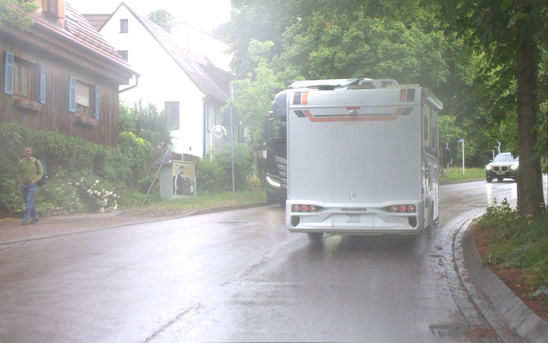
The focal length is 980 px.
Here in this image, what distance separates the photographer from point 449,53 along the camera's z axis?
41993mm

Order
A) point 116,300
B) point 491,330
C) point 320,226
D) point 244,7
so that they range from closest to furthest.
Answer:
point 491,330 < point 116,300 < point 320,226 < point 244,7

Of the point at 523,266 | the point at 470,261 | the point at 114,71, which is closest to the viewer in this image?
the point at 523,266

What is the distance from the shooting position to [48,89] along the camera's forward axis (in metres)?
28.9

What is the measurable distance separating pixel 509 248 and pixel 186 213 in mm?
14185

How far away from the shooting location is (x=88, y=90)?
3251 cm

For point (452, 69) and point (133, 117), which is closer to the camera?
point (133, 117)

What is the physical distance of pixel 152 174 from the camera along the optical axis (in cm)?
3840

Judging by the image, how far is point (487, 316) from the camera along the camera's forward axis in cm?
955

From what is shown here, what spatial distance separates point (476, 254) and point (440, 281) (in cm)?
237

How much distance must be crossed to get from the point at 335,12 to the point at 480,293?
9044 millimetres

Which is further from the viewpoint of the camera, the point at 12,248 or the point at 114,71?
the point at 114,71

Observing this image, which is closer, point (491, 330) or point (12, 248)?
point (491, 330)

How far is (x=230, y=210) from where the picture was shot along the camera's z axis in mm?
27405

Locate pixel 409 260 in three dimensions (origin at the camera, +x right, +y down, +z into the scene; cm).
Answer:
(211, 141, 1503)

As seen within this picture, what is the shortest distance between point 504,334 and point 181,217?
54.6 ft

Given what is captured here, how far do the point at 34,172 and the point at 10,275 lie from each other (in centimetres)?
1092

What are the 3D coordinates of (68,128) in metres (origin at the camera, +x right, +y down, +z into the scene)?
(-6.32, -1.21, 30.36)

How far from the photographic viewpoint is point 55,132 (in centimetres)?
2932

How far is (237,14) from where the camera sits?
48.1 meters

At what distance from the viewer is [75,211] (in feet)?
90.2

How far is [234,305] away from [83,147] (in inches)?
814

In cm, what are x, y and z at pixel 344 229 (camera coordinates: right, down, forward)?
(113, 96, 1536)
